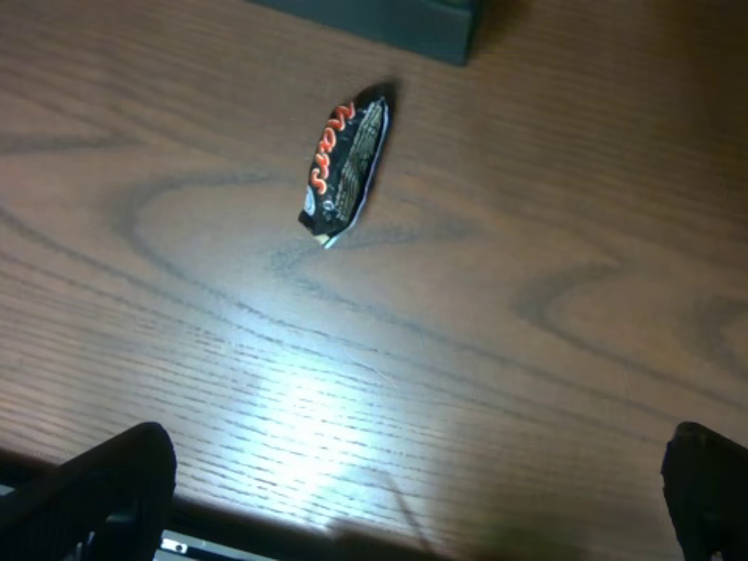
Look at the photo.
1. Forward gap along the gripper's axis between gripper tips and the dark chocolate bar located at column 349, row 147?
around 7.1 inches
2. For alignment with the dark chocolate bar located at column 349, row 147, how should the TCP move sideways and vertically in the tool frame?
left: 1.3 inches; up: 1.0 inches
